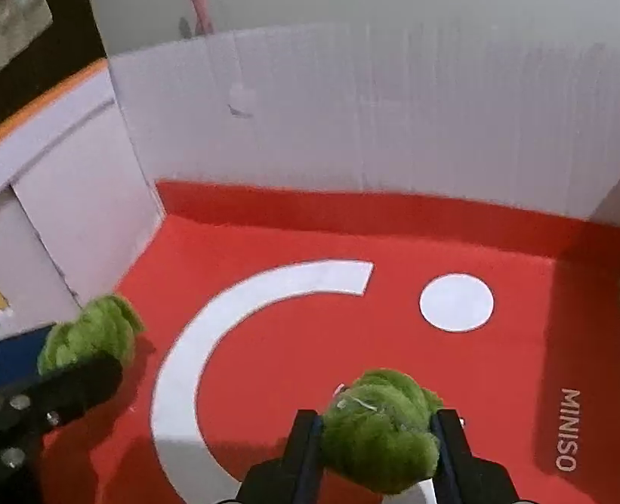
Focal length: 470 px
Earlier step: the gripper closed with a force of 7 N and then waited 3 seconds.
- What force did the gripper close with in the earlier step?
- 7 N
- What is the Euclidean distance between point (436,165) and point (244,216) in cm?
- 11.1 cm.
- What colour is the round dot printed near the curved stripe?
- White
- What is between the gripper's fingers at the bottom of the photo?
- A fuzzy green ball-like object is between the gripper's fingers.
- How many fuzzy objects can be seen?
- Two fuzzy objects can be seen.
